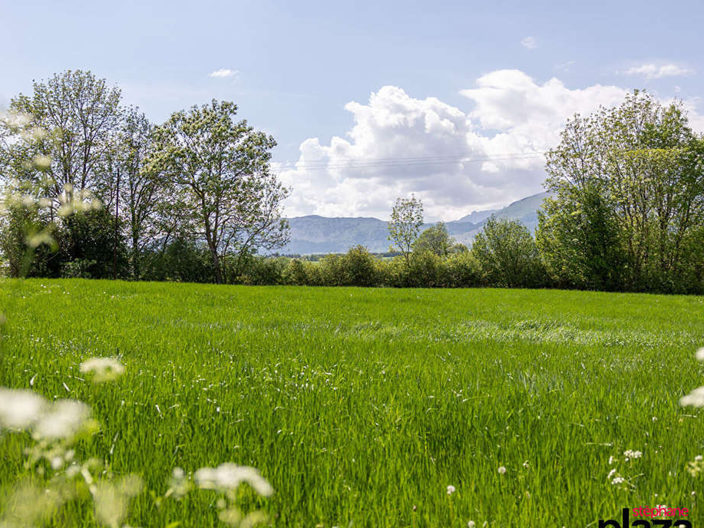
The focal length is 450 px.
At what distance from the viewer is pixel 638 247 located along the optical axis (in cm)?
4522

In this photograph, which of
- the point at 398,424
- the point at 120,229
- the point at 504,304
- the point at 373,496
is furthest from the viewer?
the point at 120,229

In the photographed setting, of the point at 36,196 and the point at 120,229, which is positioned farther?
the point at 120,229

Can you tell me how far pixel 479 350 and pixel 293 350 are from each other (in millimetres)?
3253

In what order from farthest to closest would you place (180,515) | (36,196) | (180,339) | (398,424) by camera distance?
(180,339) → (398,424) → (180,515) → (36,196)

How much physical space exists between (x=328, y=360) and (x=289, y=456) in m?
3.25

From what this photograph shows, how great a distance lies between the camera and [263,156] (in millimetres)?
46256

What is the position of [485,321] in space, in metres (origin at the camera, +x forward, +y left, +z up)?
(13.76, -3.88, -1.70)

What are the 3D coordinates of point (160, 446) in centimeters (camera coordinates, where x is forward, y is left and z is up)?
(273, 120, -114)

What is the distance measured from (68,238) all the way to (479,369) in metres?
37.6

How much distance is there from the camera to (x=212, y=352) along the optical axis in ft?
20.1

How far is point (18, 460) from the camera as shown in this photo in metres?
2.34

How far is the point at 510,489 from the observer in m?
2.73

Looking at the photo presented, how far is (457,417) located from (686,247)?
50.1 metres

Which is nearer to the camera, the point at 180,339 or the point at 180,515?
the point at 180,515

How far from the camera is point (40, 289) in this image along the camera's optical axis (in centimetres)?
1352

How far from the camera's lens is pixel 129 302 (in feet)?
40.5

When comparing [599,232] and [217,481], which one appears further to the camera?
[599,232]

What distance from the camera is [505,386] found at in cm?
476

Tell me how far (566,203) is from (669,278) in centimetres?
1080

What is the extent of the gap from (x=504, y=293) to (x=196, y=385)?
25655 millimetres

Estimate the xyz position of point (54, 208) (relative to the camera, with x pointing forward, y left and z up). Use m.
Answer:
(1.63, 1.12, 0.21)

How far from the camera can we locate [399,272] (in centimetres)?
4921
